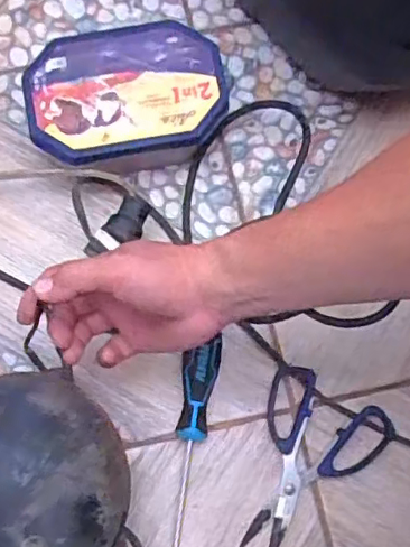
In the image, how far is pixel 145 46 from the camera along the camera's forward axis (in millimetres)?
638

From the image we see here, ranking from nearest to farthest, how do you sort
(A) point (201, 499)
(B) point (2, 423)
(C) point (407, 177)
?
(C) point (407, 177), (B) point (2, 423), (A) point (201, 499)

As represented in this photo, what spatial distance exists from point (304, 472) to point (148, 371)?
170 millimetres

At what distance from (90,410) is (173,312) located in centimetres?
8.9

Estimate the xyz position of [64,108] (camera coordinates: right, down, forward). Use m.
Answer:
(-0.131, -0.151, 0.612)

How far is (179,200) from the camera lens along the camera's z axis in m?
0.659

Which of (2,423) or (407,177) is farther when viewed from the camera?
(2,423)

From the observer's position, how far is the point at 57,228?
637mm

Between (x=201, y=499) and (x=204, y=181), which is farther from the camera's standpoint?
(x=204, y=181)

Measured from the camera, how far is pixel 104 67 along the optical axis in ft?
2.057

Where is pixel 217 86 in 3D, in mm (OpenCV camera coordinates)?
(10, -169, 629)

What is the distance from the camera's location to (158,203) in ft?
2.154

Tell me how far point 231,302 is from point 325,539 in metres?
0.263

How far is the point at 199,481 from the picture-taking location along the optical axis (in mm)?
565

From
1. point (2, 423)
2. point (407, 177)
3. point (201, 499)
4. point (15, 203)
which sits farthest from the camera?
point (15, 203)

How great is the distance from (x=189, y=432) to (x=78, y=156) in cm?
27.0

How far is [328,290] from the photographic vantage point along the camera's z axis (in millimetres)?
408

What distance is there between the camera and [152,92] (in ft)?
2.046

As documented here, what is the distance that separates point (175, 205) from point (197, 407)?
0.680 ft

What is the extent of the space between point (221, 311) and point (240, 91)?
33.5 centimetres

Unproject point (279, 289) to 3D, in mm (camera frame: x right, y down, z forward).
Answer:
(47, 11, 421)

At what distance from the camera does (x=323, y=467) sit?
22.79 inches
